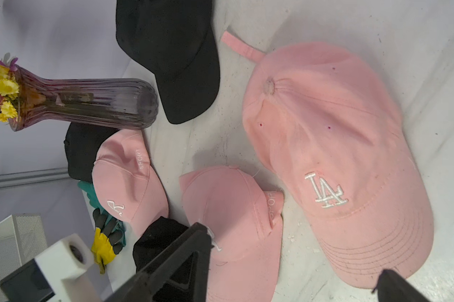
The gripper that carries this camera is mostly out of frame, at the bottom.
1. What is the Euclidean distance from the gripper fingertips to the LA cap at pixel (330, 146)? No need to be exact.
about 152 mm
